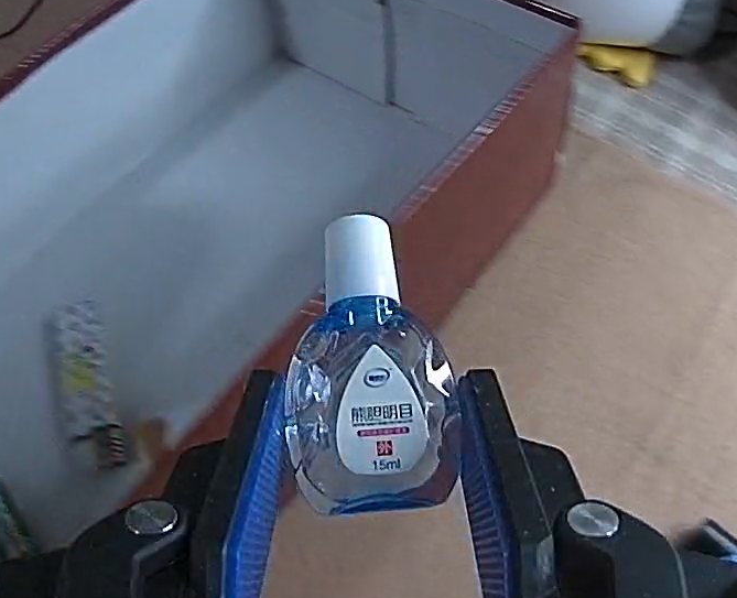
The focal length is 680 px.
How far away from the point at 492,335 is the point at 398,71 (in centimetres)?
14.4

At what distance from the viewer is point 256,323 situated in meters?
0.298

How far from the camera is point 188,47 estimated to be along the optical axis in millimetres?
329

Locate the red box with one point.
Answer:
[511, 166]

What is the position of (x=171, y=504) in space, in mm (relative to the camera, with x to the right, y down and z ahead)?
(-26, 28, 84)

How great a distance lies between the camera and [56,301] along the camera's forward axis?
31.0 cm

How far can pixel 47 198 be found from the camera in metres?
0.308

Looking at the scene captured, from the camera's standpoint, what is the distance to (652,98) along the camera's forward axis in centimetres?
35.7

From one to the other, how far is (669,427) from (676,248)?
92mm

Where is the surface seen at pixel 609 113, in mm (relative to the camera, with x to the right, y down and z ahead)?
(135, -100, 351)

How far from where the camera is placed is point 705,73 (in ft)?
1.198

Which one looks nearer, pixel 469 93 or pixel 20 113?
pixel 20 113

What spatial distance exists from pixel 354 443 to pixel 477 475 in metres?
0.023

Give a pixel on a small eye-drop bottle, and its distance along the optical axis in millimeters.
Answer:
(374,398), 112 millimeters

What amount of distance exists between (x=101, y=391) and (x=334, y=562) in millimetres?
121

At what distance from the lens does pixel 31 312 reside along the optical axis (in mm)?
307

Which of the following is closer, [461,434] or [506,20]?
[461,434]

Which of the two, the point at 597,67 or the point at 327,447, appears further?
the point at 597,67

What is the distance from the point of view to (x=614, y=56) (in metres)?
0.364
